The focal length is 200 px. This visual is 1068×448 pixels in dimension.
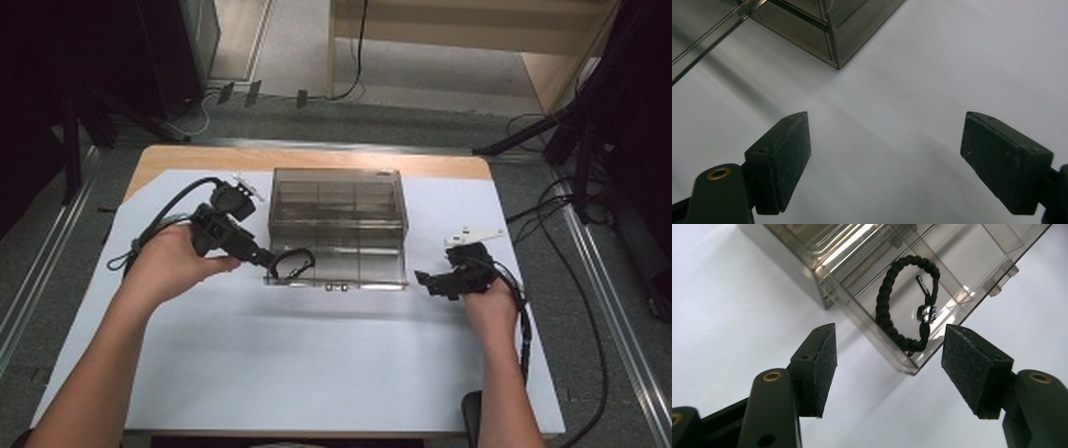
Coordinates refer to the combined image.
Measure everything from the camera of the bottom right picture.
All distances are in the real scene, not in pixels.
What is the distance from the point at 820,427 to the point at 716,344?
135mm

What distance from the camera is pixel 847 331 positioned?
0.224 metres

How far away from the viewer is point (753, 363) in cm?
20.7

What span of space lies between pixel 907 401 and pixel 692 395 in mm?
217

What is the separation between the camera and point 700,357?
7.89 inches

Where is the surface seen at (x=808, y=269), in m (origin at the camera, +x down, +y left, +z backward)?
(-0.041, 0.037, -0.123)

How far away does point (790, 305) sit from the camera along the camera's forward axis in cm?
21.9

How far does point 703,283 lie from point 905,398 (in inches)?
9.68

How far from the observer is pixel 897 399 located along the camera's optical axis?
224mm

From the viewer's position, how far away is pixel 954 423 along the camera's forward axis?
229mm

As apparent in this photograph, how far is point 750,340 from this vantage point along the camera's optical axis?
8.22 inches

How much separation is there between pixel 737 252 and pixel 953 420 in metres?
0.302

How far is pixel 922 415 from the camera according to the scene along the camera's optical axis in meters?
0.225

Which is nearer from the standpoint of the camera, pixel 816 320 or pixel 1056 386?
pixel 1056 386

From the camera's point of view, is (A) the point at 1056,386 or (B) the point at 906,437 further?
(B) the point at 906,437

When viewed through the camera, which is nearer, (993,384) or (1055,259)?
(993,384)

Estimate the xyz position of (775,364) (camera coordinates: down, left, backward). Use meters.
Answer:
(0.029, 0.099, -0.210)
